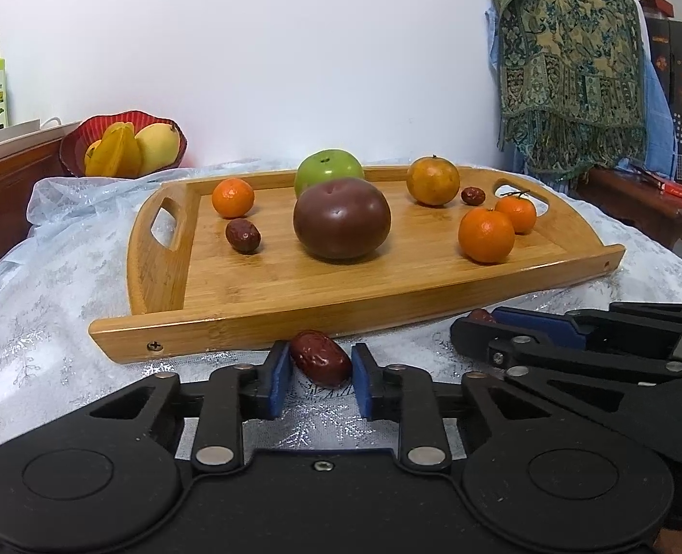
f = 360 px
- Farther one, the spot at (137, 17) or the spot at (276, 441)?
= spot at (137, 17)
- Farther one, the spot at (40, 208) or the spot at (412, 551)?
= spot at (40, 208)
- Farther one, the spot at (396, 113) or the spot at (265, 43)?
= spot at (396, 113)
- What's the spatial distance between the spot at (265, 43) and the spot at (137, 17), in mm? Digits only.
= 275
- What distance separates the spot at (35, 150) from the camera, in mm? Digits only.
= 361
